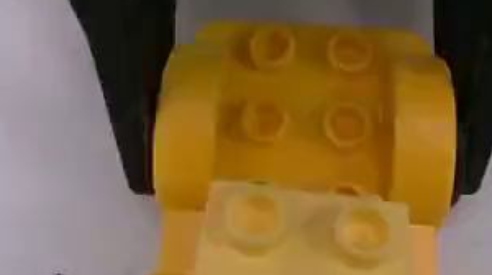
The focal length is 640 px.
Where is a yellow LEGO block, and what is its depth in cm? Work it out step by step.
Position in the image: (327, 110)
Edge pixels: (158, 111), (455, 130)
Size in the image = √((455 − 158)² + (130 − 111)²) = 298 px
Real size ≈ 5.5 cm
Depth = focal length × real size ÷ size in the image = 640 × 5.5 ÷ 298 = 11.8 cm
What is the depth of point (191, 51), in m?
0.125
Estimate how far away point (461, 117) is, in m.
0.124
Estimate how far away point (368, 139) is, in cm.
12.2
